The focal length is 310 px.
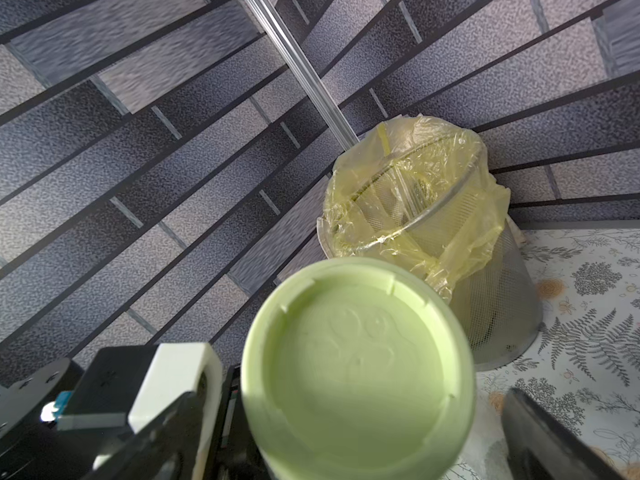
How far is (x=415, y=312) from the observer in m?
0.122

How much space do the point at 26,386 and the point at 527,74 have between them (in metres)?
0.638

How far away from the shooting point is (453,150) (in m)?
0.423

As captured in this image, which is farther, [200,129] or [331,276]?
[200,129]

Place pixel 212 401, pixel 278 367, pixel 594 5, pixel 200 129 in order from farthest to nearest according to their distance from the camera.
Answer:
1. pixel 200 129
2. pixel 594 5
3. pixel 212 401
4. pixel 278 367

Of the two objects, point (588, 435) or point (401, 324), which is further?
point (588, 435)

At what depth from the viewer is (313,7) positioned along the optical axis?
0.657m

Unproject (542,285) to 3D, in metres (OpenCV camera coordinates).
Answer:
(0.363, 0.069, 0.465)

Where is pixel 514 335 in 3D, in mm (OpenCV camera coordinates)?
(278, 126, 413)

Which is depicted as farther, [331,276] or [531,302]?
[531,302]

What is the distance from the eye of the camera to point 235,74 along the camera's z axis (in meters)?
0.725

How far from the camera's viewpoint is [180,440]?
0.091m

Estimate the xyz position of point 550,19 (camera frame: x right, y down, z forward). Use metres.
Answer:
(0.316, -0.282, 0.383)

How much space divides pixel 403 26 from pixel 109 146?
1.957 feet

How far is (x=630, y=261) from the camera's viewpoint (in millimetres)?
397

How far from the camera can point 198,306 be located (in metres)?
0.705

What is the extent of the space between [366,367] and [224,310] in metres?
0.668

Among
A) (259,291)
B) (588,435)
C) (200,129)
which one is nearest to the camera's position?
(588,435)

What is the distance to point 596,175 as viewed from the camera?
18.15 inches

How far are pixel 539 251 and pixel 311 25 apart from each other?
65.6cm

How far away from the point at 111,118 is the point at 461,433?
0.743 metres

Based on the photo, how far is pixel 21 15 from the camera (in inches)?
22.06

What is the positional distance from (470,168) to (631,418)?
29.5 cm
